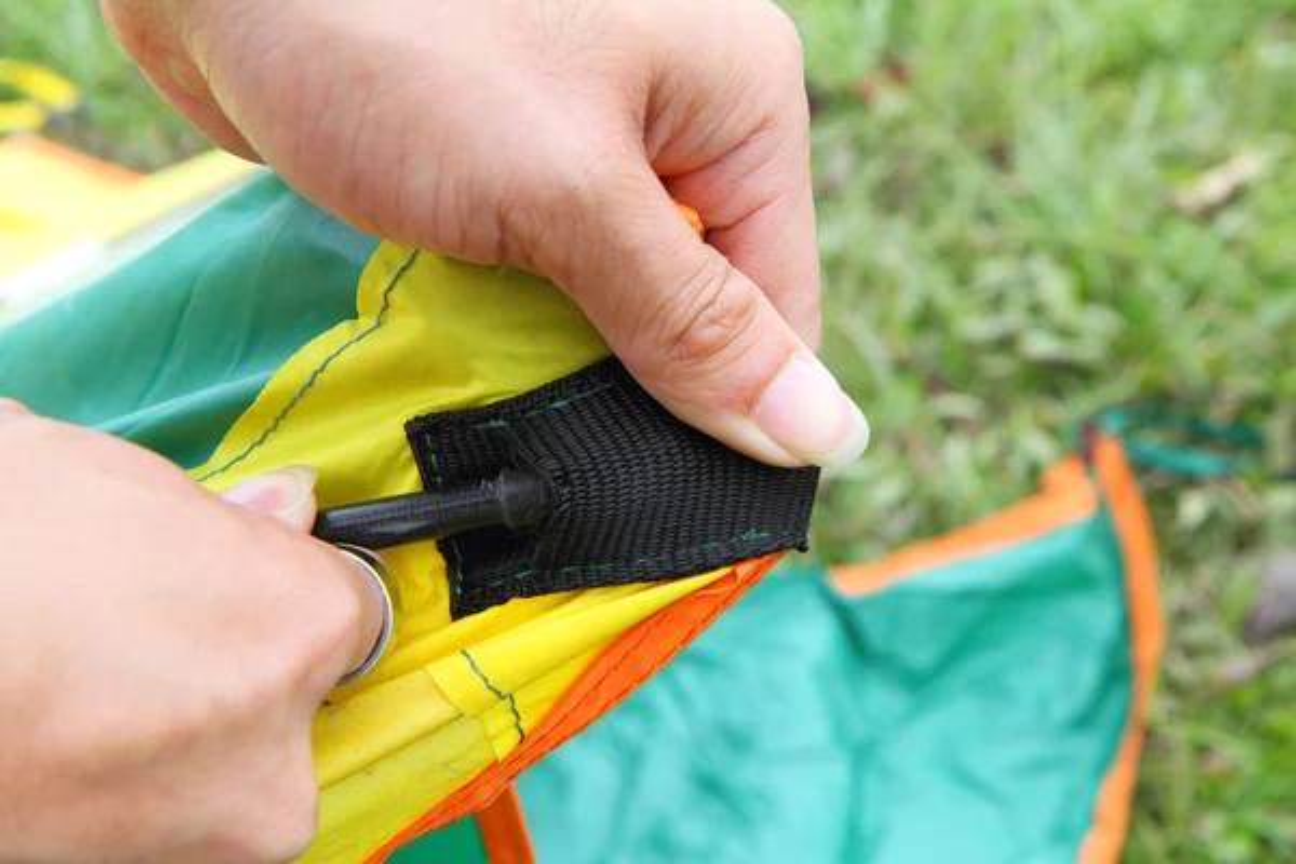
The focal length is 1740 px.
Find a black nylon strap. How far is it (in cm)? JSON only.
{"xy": [605, 493], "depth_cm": 29.2}
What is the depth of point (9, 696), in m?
0.23
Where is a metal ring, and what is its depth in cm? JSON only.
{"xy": [387, 608], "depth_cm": 27.8}
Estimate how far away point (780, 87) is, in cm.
29.4
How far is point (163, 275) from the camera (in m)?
0.35
